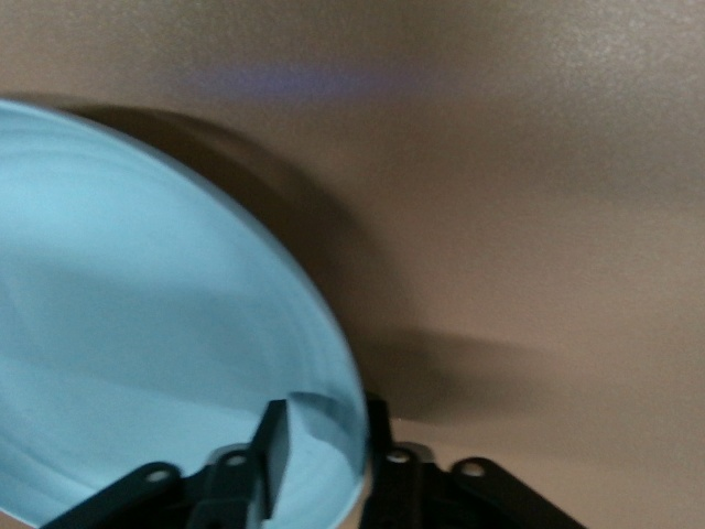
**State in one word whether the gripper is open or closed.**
Open

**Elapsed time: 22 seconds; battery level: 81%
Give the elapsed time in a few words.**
22 seconds

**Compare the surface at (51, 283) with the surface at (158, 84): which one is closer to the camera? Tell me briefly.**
The surface at (158, 84) is nearer the lens.

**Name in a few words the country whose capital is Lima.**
Peru

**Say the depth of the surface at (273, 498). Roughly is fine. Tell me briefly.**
Maybe 13cm.

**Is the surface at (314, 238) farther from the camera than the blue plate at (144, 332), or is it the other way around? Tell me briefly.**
I'd go with the blue plate at (144, 332).

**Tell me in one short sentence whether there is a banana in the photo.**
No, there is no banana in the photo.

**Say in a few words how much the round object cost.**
Can't tell from the photo.

